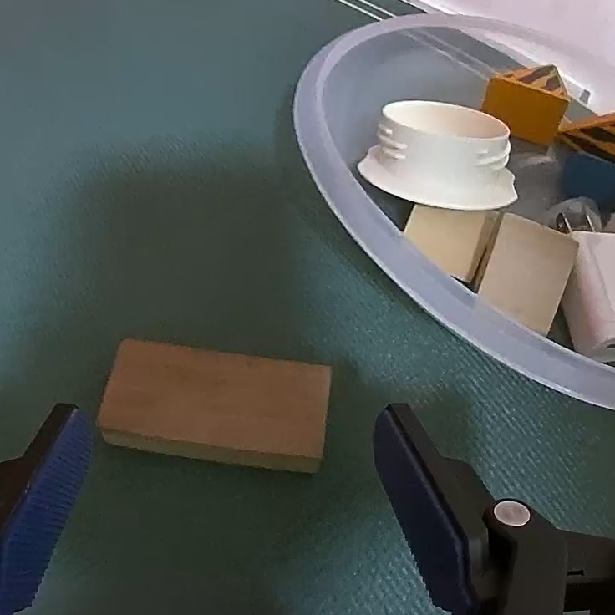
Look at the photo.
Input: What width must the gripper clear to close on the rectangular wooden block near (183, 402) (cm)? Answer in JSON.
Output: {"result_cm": 2.8}
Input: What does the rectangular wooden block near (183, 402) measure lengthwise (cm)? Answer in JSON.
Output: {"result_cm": 5.6}
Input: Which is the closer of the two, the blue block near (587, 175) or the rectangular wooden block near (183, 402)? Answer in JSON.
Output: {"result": "rectangular wooden block"}
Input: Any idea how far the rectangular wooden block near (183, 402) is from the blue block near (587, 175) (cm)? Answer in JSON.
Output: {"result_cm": 19.2}
